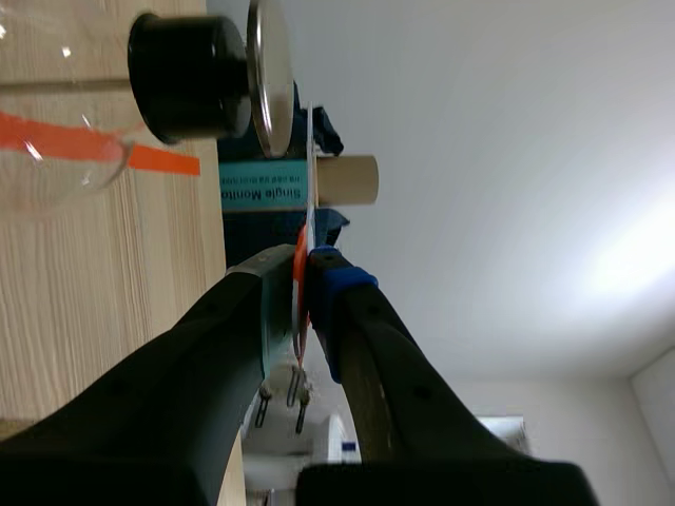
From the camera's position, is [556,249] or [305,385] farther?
[305,385]

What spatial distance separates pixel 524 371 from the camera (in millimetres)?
2448

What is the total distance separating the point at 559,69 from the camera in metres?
1.001

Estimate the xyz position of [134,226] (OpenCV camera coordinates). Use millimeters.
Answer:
(-164, -19, 320)

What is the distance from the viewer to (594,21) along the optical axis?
3.010 ft

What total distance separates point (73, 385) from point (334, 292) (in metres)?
0.231

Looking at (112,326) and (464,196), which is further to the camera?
(464,196)

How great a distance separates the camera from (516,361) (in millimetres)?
2343

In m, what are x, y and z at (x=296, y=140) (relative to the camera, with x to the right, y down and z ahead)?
(-0.065, -0.153, 0.572)

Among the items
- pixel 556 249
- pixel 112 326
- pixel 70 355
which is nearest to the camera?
pixel 70 355

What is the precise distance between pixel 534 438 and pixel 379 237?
1.780 meters

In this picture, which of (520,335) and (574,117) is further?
(520,335)

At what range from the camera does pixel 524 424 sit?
246.6 cm

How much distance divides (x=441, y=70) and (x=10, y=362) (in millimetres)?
1032

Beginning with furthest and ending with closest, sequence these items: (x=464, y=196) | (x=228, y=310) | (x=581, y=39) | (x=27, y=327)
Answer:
(x=464, y=196) > (x=581, y=39) > (x=27, y=327) > (x=228, y=310)

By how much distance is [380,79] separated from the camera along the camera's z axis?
103.0 cm

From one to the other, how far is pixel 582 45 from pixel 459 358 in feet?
5.823

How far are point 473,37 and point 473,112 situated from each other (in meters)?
0.201

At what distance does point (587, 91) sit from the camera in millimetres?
1044

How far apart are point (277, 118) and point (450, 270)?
160.0cm

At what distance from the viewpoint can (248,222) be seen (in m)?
0.563

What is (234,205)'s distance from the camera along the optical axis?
0.579m

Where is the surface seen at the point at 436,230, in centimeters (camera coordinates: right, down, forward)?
(32.7, -7.2, 147.3)
